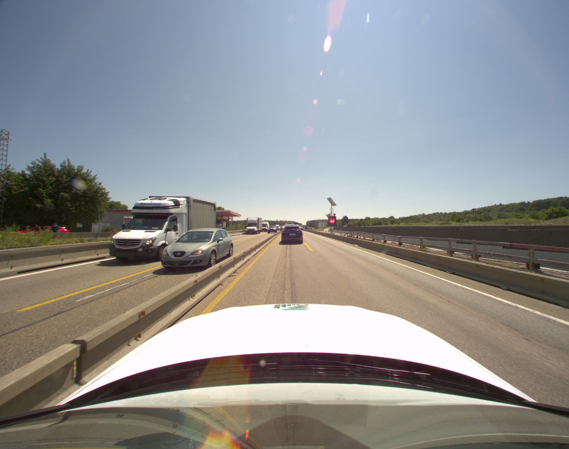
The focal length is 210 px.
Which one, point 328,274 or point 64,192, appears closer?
point 328,274

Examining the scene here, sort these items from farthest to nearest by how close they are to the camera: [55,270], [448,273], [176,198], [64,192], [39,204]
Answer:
[64,192]
[39,204]
[176,198]
[55,270]
[448,273]

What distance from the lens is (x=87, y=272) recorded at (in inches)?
280

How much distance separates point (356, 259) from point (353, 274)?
9.31 feet

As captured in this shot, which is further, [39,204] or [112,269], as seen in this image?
[39,204]

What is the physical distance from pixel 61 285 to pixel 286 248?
990 cm

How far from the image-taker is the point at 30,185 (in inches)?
894

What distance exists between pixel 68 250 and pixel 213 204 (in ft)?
26.6

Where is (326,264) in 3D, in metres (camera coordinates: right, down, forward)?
(1.43, 1.54, 8.08)

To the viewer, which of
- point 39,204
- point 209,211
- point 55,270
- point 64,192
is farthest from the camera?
point 64,192

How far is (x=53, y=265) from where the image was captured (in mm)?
7901

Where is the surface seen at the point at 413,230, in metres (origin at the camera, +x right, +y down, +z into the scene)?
(37.28, 2.16, 63.53)

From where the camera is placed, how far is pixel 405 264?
810 centimetres

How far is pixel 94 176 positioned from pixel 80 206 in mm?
5020

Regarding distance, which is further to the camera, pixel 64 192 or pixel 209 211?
pixel 64 192

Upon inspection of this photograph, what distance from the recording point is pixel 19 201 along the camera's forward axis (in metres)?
22.0

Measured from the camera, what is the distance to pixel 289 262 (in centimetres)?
845

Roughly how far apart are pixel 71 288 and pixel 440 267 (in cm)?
1102

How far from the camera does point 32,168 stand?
24885 millimetres

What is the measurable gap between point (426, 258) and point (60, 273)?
13041 millimetres

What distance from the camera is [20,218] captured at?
73.6 feet

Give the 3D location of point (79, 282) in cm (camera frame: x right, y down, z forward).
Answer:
(-577, 163, 589)

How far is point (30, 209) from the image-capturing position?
22999 mm
